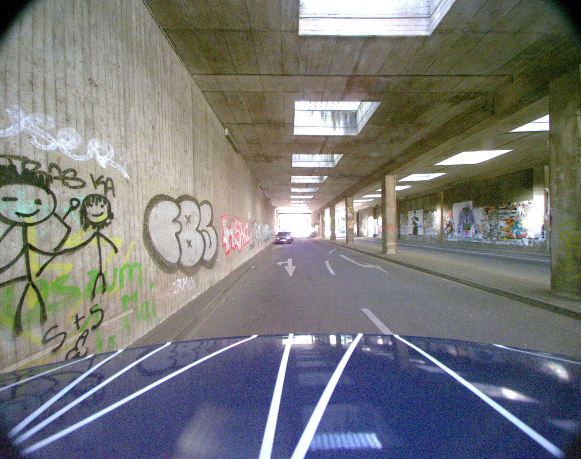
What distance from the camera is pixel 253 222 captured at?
12.0 meters

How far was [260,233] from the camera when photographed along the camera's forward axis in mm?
14729

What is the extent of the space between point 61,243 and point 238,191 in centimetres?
703

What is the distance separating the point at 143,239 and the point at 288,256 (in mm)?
10010

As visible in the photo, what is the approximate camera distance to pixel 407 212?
23104 mm

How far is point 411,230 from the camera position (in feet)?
73.8

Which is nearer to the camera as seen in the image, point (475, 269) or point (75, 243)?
point (75, 243)

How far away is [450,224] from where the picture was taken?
55.4ft

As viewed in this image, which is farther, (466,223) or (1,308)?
(466,223)

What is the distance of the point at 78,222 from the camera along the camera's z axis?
6.75 ft

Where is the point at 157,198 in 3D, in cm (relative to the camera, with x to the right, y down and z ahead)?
(-217, -54, 331)

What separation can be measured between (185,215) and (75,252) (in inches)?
87.8

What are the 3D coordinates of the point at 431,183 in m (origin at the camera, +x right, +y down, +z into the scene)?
(10.81, -3.72, 15.76)

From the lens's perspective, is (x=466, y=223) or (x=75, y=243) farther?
(x=466, y=223)

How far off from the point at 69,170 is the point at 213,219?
3.72 m

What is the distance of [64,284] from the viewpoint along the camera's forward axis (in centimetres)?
193

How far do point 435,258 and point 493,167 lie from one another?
693cm

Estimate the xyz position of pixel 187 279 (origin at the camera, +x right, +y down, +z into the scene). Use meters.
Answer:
(-2.14, 0.99, 4.22)

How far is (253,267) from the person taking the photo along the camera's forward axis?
9.34 m

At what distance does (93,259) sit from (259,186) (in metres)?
12.9

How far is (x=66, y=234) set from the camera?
1.95m

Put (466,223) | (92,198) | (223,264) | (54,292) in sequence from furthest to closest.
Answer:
(466,223) → (223,264) → (92,198) → (54,292)

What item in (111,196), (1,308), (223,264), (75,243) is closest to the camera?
(1,308)
